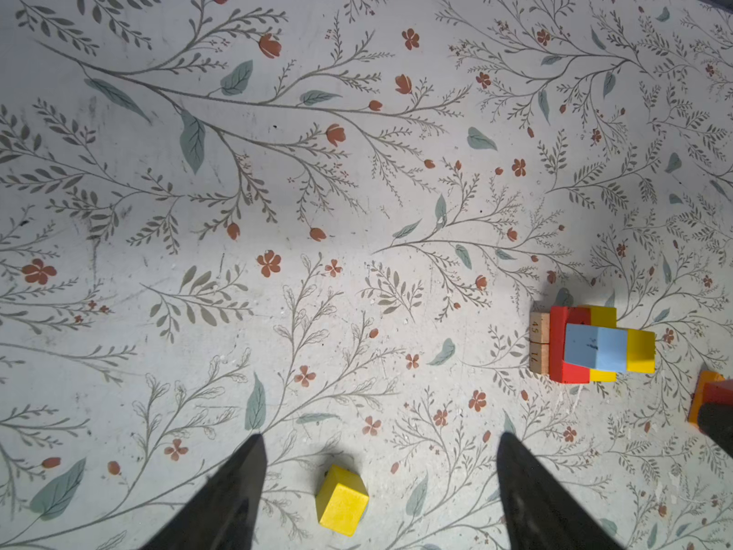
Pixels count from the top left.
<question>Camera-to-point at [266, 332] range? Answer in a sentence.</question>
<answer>The z-distance from the camera to the point at [266, 332] is 22 cm.</answer>
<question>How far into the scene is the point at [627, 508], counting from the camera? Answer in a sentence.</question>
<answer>Looking through the camera, the point at [627, 508] is about 29 cm away.</answer>
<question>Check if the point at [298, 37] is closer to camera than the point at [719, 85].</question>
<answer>yes</answer>
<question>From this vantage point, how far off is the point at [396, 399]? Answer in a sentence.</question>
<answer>The camera is separated from the point at [396, 399] by 24 cm.</answer>
